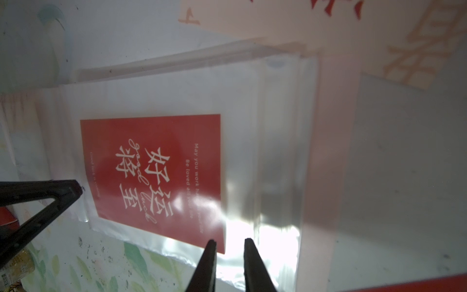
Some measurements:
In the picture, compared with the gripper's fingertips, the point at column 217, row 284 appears lower.
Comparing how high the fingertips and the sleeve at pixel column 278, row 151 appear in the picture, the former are lower.
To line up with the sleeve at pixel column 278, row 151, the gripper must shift right.
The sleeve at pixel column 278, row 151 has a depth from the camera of 10 cm.
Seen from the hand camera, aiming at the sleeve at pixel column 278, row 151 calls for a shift up.
